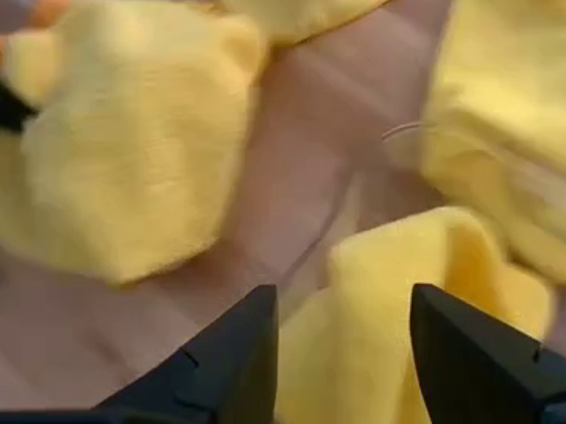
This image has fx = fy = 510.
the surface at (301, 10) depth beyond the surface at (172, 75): 2.1 in
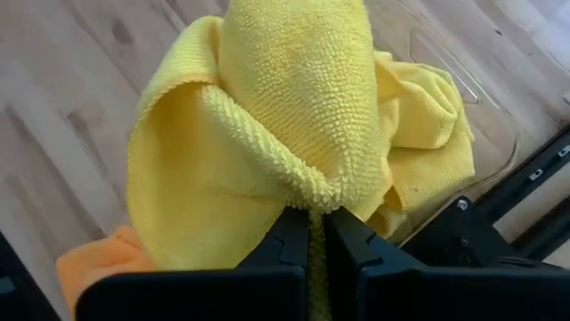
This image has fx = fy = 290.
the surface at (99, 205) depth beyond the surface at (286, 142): 8.9 in
